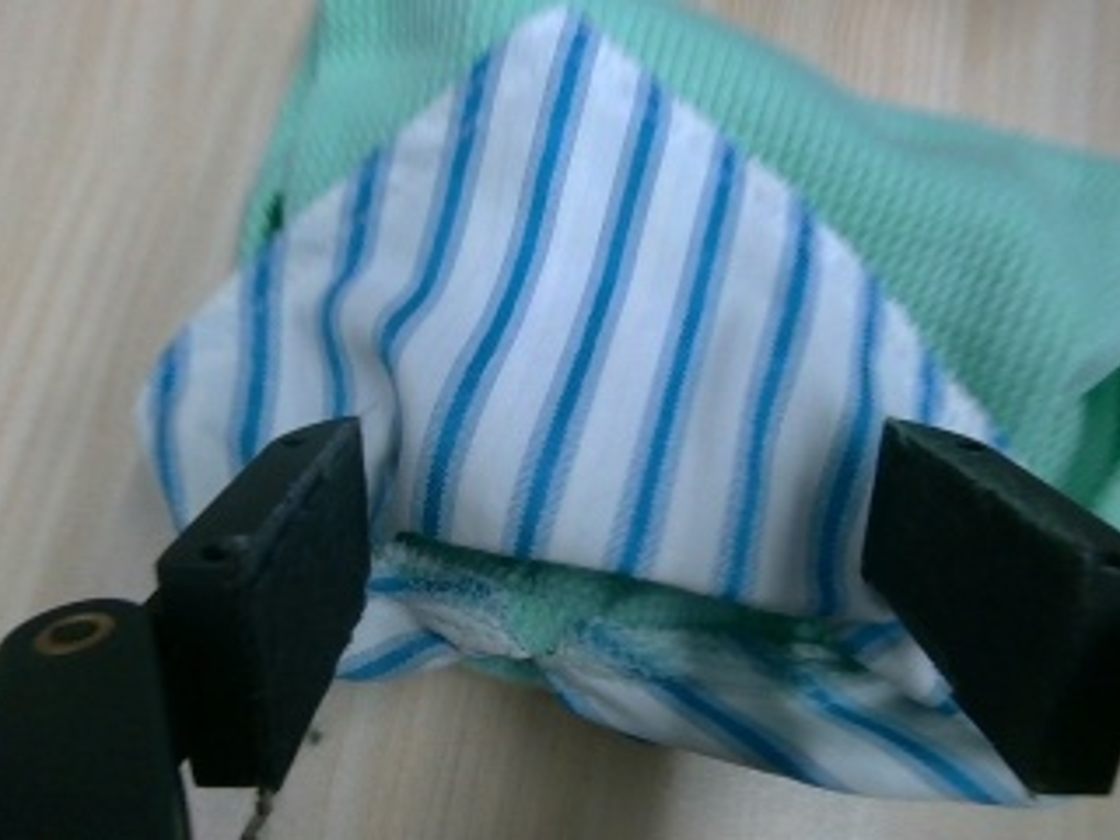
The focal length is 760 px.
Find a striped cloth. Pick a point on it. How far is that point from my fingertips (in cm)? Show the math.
Where the fingertips would meet: pixel (622, 463), depth ≈ 11.2 cm
Striped cloth: pixel (621, 358), depth ≈ 10.2 cm
Ahead = object depth − fingertip depth = 10.2 − 11.2 = -1.0 cm
Right of the fingertips ≈ -0.1 cm
Down from the fingertips ≈ -1.5 cm
Distance = √(ahead² + right² + down²) = √((-1.0)² + (-0.1)² + (-1.5)²) = 1.8 cm
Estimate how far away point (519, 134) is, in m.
0.112
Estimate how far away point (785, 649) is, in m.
0.103
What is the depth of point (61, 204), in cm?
15.0
